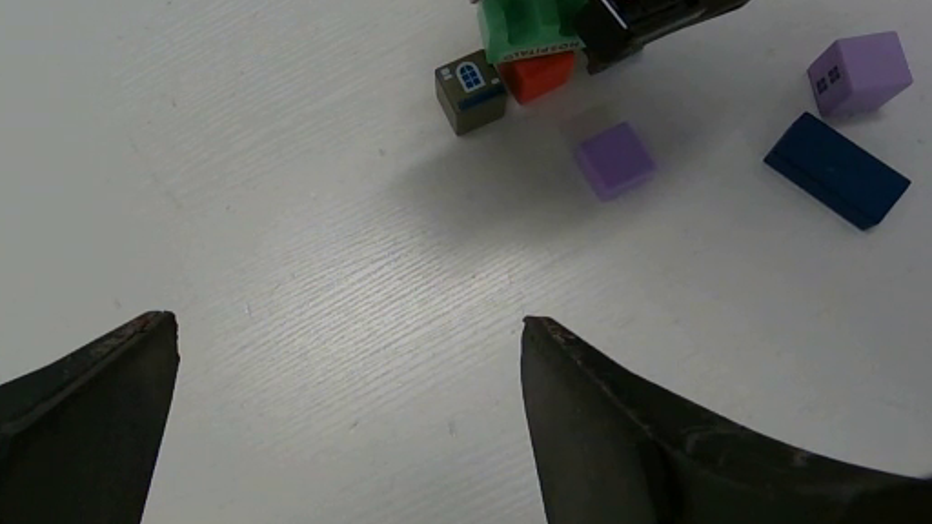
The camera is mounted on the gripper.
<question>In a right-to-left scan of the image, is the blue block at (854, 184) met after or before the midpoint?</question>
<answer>before</answer>
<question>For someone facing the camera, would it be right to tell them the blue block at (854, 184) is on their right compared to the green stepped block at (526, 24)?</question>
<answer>no</answer>
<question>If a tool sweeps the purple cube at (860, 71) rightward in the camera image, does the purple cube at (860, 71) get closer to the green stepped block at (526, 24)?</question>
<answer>no</answer>
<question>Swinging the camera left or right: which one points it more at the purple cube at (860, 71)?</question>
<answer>right</answer>
